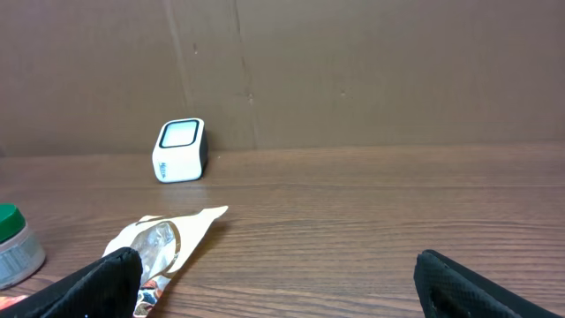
If the jar @ (22, 254) is handed over to where the packet @ (163, 238) sits, which way does it travel in the image, left or right? Format: JSON
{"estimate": "right"}

Should a hand pushing the packet @ (163, 238) toward the gripper rest on its left side, camera's view? Format: JSON
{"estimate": "yes"}

